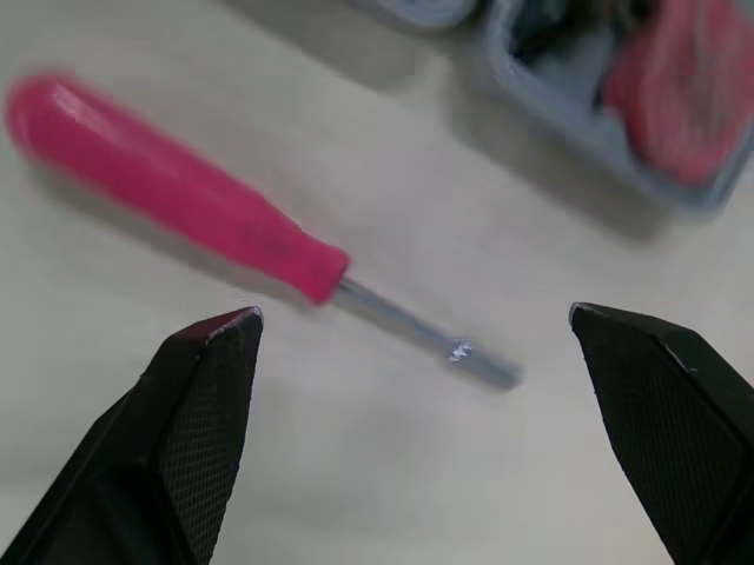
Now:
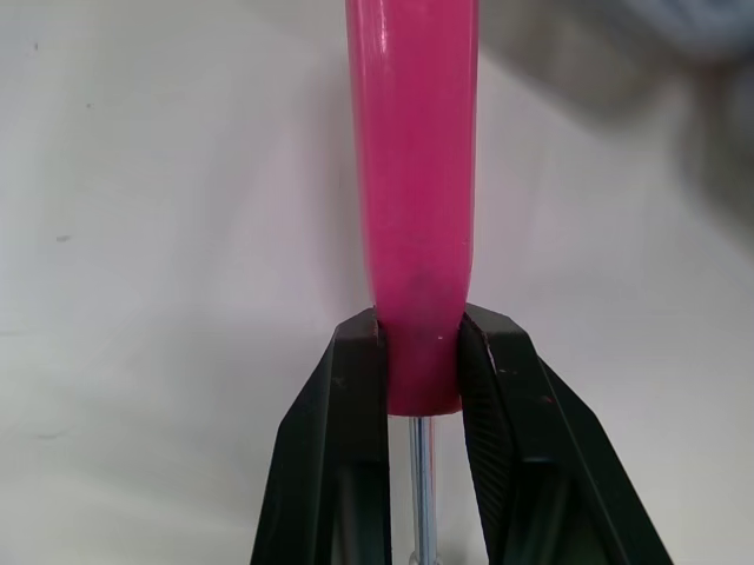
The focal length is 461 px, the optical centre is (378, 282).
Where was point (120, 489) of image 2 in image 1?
out of view
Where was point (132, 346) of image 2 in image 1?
out of view
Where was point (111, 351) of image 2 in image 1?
out of view
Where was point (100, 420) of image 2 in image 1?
out of view
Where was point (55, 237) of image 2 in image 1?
out of view
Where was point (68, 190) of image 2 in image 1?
out of view
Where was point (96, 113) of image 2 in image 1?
out of view
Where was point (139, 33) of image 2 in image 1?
out of view
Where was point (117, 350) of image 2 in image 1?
out of view
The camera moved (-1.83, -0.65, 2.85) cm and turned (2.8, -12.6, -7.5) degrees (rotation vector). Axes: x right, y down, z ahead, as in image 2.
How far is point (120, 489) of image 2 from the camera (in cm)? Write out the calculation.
In image 1: out of view, so can't triangulate
Depth by eye ≈ 11.2 cm
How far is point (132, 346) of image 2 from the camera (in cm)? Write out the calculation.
In image 1: out of view, so can't triangulate
Depth by eye ≈ 10.5 cm
